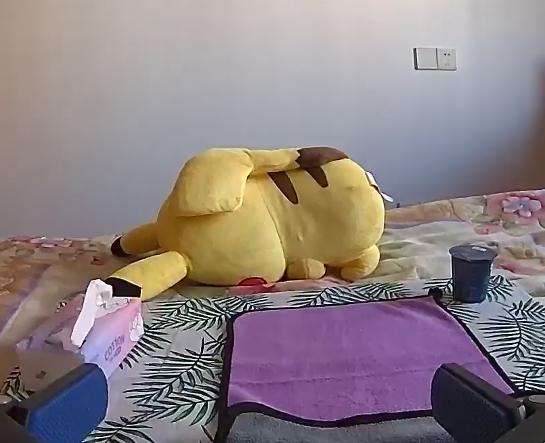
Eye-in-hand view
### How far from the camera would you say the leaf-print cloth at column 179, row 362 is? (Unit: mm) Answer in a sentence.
The leaf-print cloth at column 179, row 362 lies at roughly 517mm from the camera.

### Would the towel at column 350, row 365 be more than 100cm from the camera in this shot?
no

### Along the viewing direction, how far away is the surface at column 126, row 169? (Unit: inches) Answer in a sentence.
The z-distance from the camera to the surface at column 126, row 169 is 68.3in.

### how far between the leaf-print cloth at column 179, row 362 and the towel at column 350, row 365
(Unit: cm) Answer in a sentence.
The actual distance between the leaf-print cloth at column 179, row 362 and the towel at column 350, row 365 is close to 18.0cm.

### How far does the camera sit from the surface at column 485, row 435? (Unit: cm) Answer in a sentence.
Along the camera's viewing axis, the surface at column 485, row 435 is 9.9cm out.

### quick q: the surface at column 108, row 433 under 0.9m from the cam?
yes

